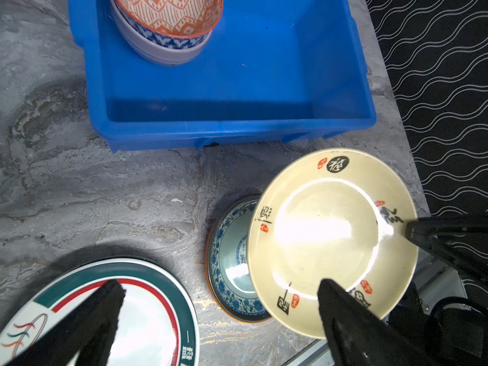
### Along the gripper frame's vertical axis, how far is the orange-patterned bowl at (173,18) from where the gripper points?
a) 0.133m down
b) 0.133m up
b)

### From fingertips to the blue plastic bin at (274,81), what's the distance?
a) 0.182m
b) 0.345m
b)

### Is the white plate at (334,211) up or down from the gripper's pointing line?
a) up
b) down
b)

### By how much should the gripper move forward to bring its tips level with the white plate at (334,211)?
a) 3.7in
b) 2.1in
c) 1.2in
a)

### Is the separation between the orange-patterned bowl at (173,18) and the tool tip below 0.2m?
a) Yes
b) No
b)

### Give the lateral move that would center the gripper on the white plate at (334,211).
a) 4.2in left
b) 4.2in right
b)

